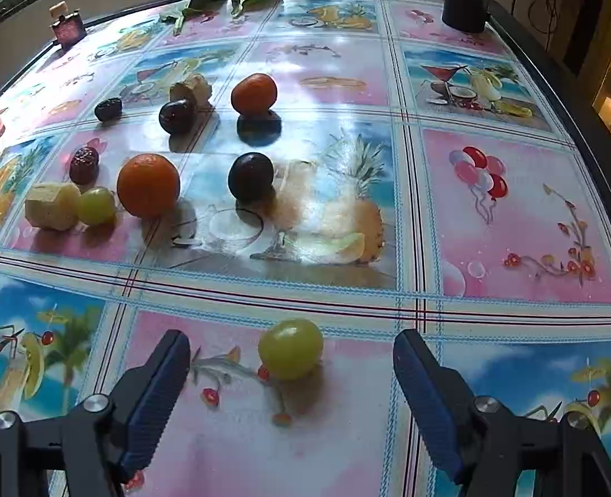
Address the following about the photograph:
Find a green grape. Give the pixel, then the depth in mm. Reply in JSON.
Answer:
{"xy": [290, 348], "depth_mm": 127}

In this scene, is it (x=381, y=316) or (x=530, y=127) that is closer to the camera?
(x=381, y=316)

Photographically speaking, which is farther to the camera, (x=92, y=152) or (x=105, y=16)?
(x=105, y=16)

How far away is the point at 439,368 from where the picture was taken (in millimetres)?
88

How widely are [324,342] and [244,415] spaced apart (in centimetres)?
4.7

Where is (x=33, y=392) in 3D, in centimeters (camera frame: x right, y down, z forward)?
(-14.6, 7.9, 13.1)

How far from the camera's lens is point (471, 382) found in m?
0.13

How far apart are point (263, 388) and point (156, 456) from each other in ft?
0.19

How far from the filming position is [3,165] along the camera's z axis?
0.815ft

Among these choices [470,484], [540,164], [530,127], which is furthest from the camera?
[530,127]

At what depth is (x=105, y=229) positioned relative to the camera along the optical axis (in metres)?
0.19

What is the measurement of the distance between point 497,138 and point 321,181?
140 mm

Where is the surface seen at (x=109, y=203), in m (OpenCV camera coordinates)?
(-0.117, -0.027, 0.181)

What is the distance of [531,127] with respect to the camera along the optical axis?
8.77 inches

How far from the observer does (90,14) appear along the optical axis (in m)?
0.98

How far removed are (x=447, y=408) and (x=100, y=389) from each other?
0.15 meters

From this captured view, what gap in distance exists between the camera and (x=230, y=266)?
168mm

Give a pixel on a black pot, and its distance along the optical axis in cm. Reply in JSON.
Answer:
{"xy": [463, 8], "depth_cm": 30.9}

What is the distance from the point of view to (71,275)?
17.0 centimetres
